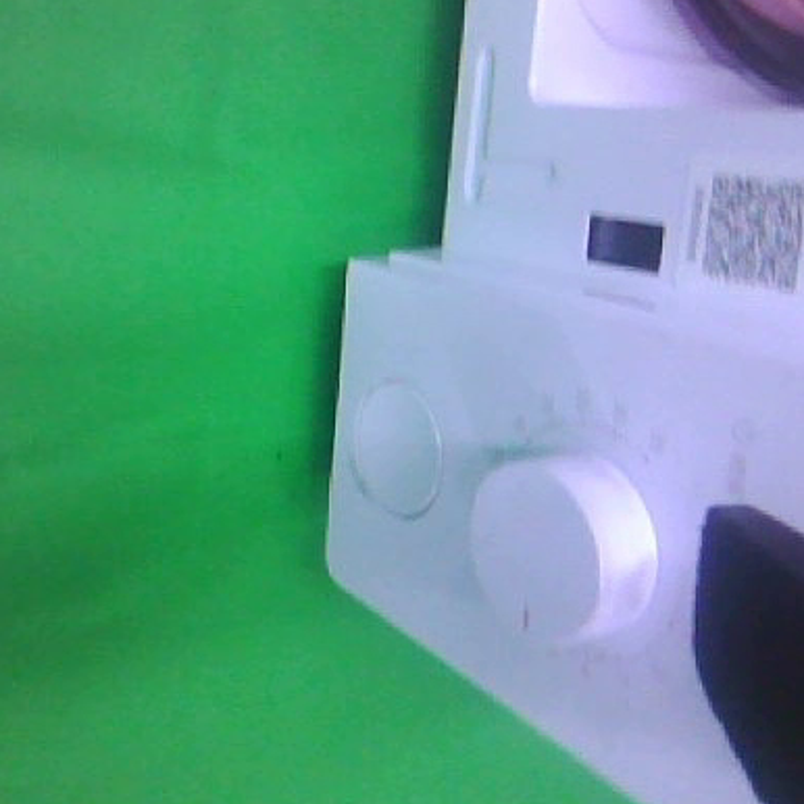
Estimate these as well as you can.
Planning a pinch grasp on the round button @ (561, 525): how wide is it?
38 mm wide.
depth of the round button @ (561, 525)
About 204 mm from the camera.
